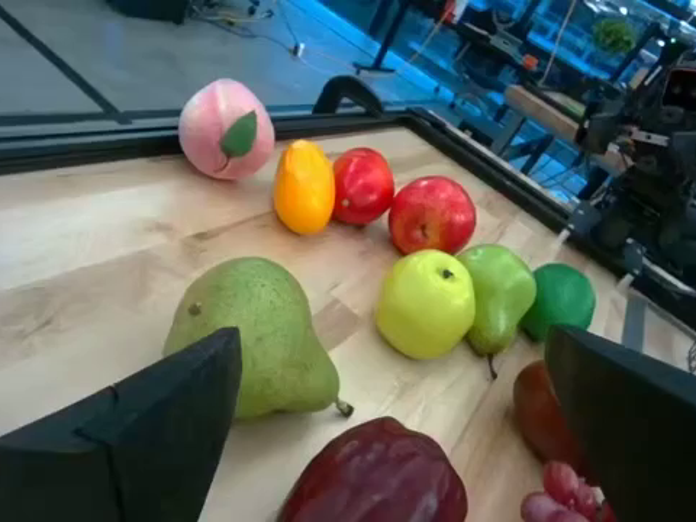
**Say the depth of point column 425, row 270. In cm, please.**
approx. 32.3 centimeters

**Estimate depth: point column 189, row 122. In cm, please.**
approx. 37.7 centimeters

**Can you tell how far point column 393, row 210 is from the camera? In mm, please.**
approx. 440 millimeters

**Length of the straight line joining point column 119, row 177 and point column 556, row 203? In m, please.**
approx. 0.657 meters

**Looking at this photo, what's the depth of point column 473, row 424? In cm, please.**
approx. 32.0 centimeters

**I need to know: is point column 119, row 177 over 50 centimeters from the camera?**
no

